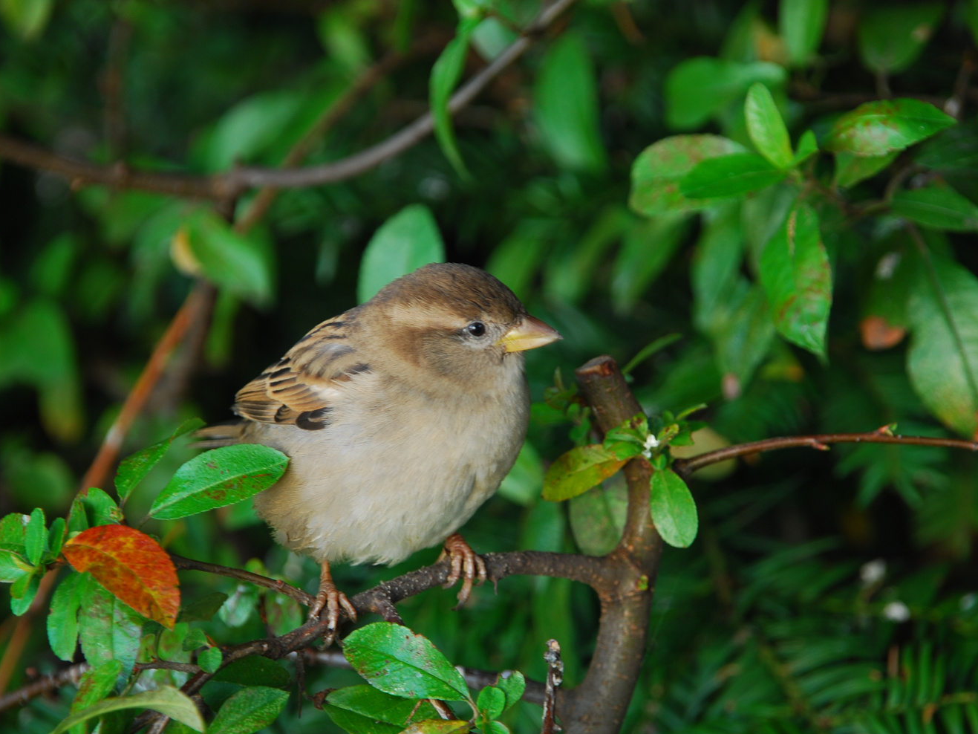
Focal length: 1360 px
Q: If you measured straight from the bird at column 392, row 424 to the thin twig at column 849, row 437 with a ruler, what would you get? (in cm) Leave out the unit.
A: 15.1
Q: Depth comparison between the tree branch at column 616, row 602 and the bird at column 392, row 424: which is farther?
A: bird
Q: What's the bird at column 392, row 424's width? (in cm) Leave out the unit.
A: 8.1
